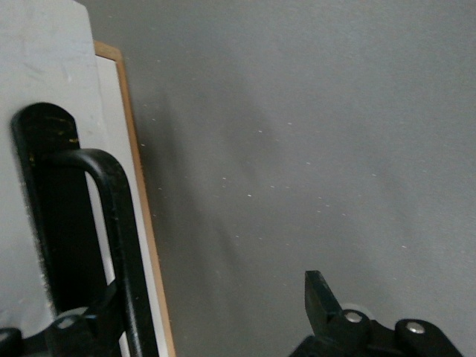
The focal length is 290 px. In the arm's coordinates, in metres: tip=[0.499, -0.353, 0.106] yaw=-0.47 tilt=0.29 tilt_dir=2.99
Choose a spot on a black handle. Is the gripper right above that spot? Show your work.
Black handle: at (112, 246)
Going straight down, the gripper lands at: (263, 225)
Offset right in the picture ≈ -0.030 m
Offset up in the picture ≈ 0.043 m (as if seen from straight overhead; perspective puts the point's pixel below the landing spot)
Picture right, in the arm's axes = (cos(yaw), sin(yaw)) = (cos(-0.47), sin(-0.47)) = (0.892, -0.453)
Picture up, in the arm's axes = (-sin(yaw), cos(yaw)) = (0.453, 0.892)
Move = offset right × picture right + offset up × picture up = -0.030 × (0.892, -0.453) + 0.043 × (0.453, 0.892) = (-0.007, 0.052) m
New position = tip + move = (0.499, -0.353) + (-0.007, 0.052) = (0.492, -0.301) m
Length of the move = √((-0.007)² + 0.052²) = 0.052 m
Lined up (within 0.02 m)? 0.052 ≥ 0.02, so no
